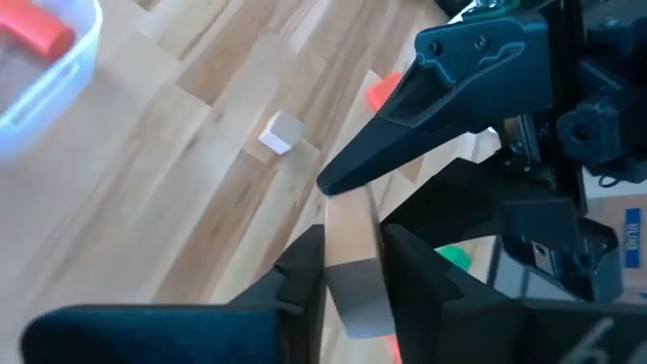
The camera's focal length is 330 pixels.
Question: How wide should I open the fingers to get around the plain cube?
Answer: around 1.3 in

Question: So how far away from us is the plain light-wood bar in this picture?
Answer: around 3.4 in

